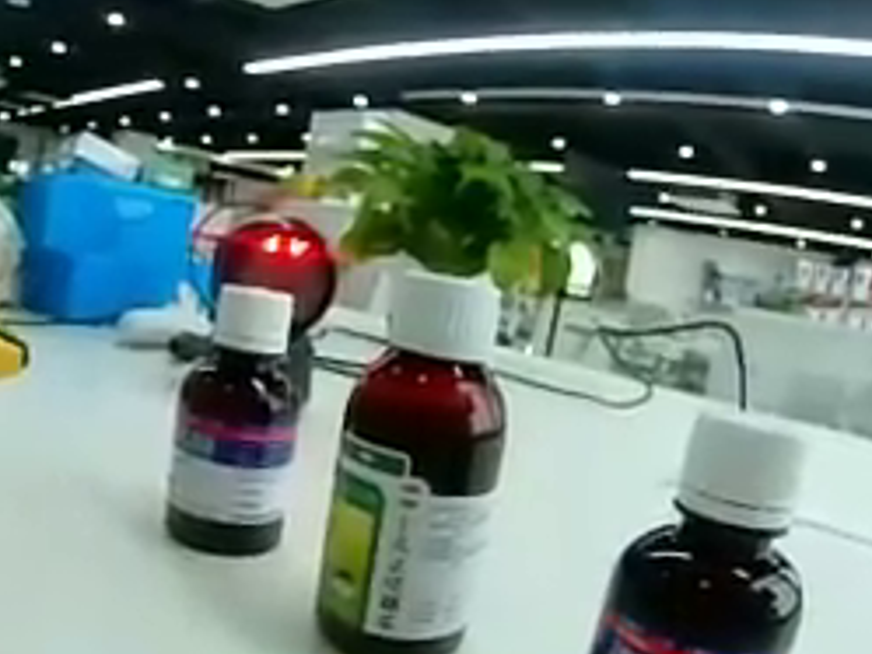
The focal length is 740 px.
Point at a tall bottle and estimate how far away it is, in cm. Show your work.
Position in the image: (236, 396)
Opposite edges: (220, 550), (253, 286)
Apparent size = √((253 - 220)² + (550 - 286)²) = 266 px
True size ≈ 10.0 cm
Distance = focal length · true size / apparent size = 740 · 10.0 / 266 = 27.8 cm
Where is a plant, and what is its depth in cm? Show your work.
Position in the image: (457, 204)
Opposite edges: (332, 176), (585, 231)
Apparent size = √((585 - 332)² + (231 - 176)²) = 259 px
True size ≈ 34.6 cm
Distance = focal length · true size / apparent size = 740 · 34.6 / 259 = 98.9 cm
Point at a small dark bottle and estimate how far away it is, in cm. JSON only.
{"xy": [705, 596], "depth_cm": 14.2}
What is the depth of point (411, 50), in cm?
480.1
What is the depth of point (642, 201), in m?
5.14
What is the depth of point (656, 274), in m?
4.82
